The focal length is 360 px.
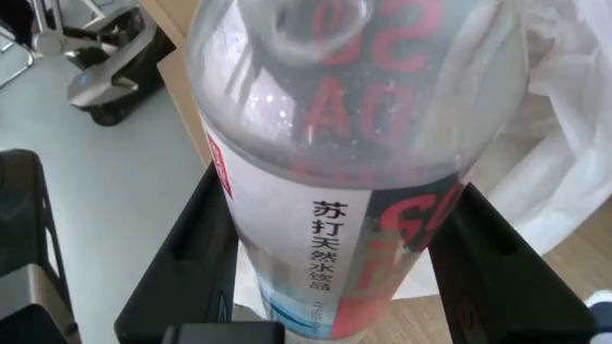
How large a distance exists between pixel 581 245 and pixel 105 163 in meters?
1.66

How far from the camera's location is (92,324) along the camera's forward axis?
3.881 feet

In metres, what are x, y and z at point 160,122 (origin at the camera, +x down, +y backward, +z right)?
(-0.218, -1.562, -0.645)

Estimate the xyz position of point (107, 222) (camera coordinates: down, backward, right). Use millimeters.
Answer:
(196, -1366, -771)

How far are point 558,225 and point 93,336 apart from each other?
1.36 m

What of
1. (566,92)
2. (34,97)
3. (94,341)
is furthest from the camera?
(34,97)

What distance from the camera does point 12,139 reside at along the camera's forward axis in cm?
182.5

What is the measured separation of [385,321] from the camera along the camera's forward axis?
27.2 cm

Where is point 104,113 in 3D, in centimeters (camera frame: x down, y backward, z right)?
(-26.1, -155.1, -89.2)

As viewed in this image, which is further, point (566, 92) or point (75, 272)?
point (75, 272)

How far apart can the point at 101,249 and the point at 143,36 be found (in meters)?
0.89

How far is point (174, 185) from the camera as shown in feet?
4.50

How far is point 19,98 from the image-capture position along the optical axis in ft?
6.59

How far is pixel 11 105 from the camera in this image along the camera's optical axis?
6.564ft

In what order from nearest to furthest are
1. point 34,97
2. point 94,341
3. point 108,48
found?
1. point 94,341
2. point 108,48
3. point 34,97

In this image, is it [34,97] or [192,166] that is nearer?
[192,166]

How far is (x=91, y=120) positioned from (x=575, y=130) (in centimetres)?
192.8

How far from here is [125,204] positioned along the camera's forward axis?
54.56 inches

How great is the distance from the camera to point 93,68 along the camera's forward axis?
149.3cm

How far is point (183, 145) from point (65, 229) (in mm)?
581

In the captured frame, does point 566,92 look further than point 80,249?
No

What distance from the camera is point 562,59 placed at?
26.0 centimetres

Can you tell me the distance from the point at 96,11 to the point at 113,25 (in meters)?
0.48
